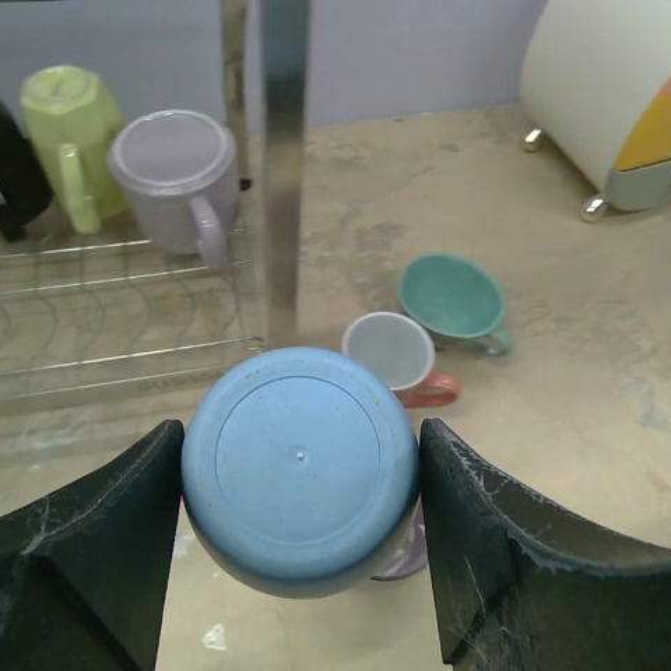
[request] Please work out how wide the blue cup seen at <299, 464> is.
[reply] 0.053 meters
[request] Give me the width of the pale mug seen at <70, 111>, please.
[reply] 0.072 meters
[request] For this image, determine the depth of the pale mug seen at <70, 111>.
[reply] 0.421 meters
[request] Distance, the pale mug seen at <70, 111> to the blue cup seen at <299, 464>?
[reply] 0.416 meters
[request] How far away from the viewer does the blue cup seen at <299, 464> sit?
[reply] 0.121 meters
